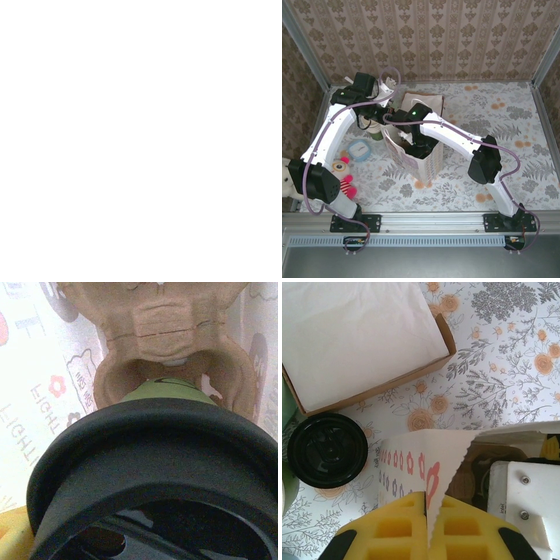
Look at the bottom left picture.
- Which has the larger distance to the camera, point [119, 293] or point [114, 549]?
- Point [119, 293].
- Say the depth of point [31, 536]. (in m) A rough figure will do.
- 0.07 meters.
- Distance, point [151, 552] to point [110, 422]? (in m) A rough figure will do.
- 0.04 meters.
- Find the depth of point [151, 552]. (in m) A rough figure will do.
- 0.07 meters.
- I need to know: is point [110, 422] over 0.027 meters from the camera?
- Yes.
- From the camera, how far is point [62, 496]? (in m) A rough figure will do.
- 0.07 meters.
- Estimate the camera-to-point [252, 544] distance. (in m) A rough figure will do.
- 0.07 meters.
